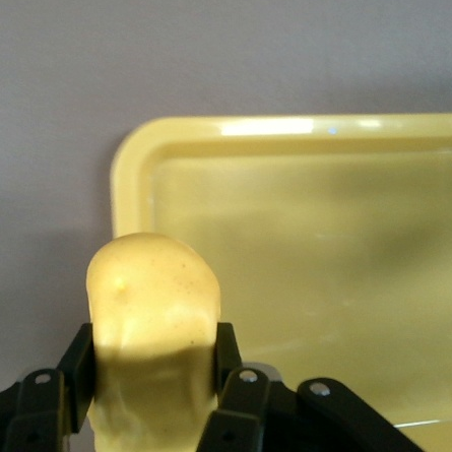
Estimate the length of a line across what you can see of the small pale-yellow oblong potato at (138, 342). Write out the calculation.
Actual size ~ 4.4 cm
Endpoints: (93, 342), (215, 342)
Size in the image = 215 - 93 = 122 px
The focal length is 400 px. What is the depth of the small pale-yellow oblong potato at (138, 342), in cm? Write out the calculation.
Depth = focal length * actual size / size in the image = 400 * 4.4 / 122 = 14.4 cm
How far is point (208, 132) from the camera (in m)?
0.24
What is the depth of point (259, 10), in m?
0.26
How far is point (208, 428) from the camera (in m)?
0.09
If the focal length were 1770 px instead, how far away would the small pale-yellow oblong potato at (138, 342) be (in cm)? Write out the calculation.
Depth = focal length * actual size / size in the image = 1770 * 4.4 / 122 = 63.8 cm
